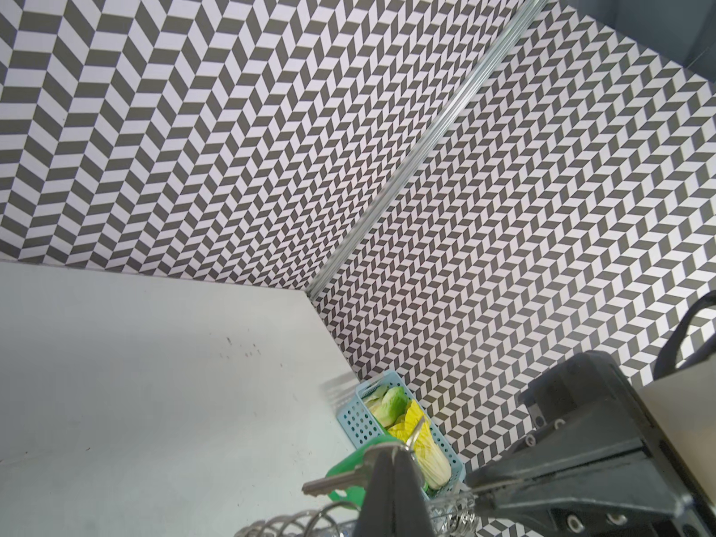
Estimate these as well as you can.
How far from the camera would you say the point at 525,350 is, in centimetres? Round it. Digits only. 62
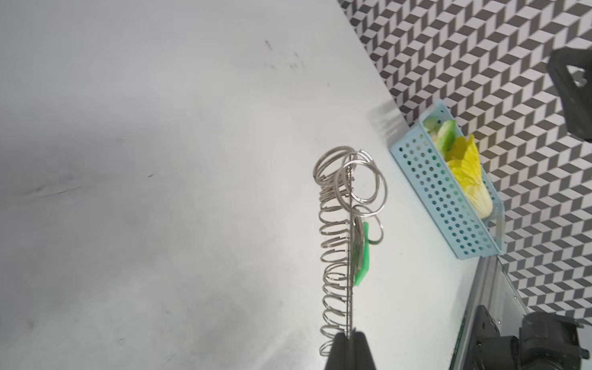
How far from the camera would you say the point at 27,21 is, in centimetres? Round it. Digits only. 25
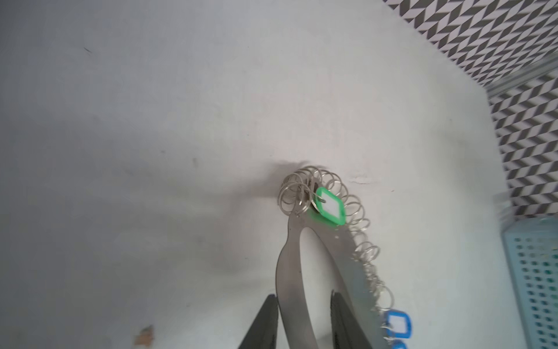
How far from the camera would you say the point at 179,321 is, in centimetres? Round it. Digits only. 11
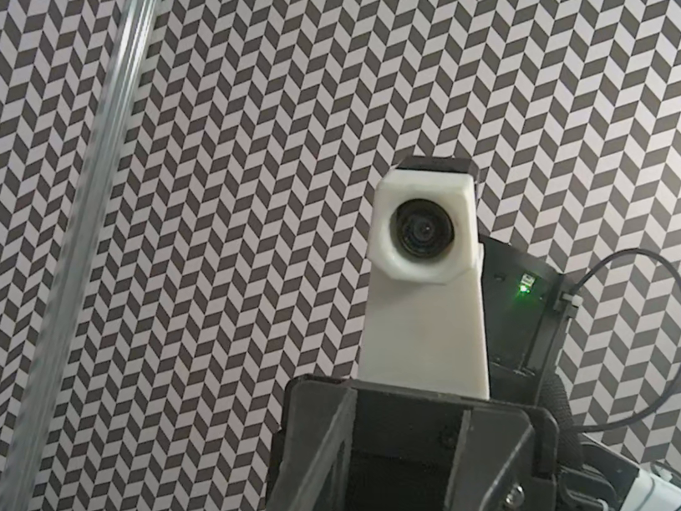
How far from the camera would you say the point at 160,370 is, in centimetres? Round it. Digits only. 77
